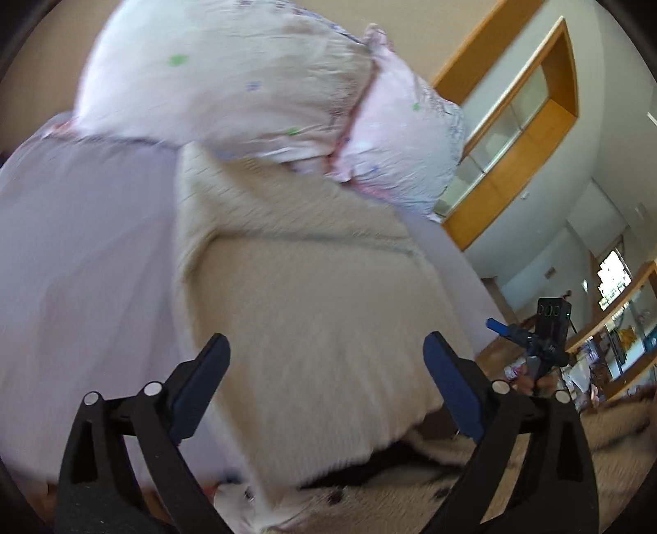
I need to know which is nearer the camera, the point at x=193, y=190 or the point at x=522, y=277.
point at x=193, y=190

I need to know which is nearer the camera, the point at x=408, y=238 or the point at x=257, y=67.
point at x=257, y=67

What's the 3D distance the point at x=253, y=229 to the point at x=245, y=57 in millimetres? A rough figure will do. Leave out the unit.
294

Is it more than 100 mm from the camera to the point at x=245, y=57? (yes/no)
yes

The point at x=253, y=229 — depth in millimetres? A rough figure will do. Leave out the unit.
291

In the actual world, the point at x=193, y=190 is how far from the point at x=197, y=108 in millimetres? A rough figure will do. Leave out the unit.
141

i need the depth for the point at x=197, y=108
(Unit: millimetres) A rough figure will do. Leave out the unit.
284

